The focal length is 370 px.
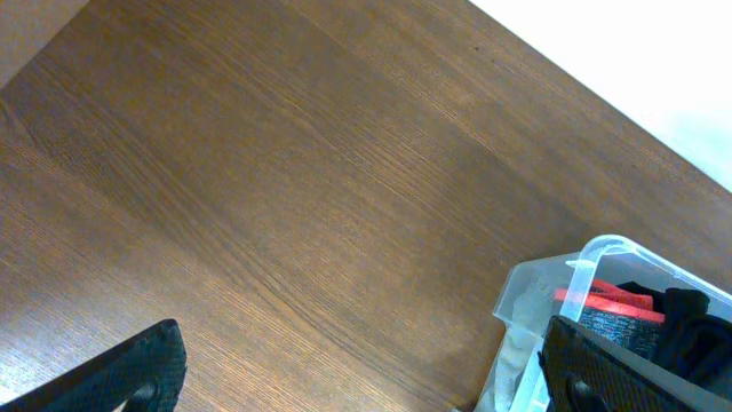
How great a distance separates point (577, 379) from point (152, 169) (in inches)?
15.62

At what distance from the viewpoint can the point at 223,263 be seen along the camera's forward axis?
0.365m

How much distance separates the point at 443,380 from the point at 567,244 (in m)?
0.206

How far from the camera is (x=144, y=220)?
36.1cm

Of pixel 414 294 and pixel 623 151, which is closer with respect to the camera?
pixel 414 294

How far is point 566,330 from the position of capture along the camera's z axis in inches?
3.37

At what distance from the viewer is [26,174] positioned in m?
0.353

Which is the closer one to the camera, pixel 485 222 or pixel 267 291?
pixel 267 291

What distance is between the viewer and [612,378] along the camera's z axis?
6.9cm

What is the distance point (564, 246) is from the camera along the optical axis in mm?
418

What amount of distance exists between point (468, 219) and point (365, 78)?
193 mm

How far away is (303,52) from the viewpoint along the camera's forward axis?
409 millimetres

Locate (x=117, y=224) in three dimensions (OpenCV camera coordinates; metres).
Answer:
(-0.244, 0.018, 0.357)

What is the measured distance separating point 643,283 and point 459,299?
166 millimetres

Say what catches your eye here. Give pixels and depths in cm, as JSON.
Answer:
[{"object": "table", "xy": [286, 206], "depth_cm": 38.2}]

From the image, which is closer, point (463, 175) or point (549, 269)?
point (549, 269)

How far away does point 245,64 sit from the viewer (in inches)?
15.65

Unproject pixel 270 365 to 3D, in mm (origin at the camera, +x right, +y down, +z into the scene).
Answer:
(-95, 154, 358)
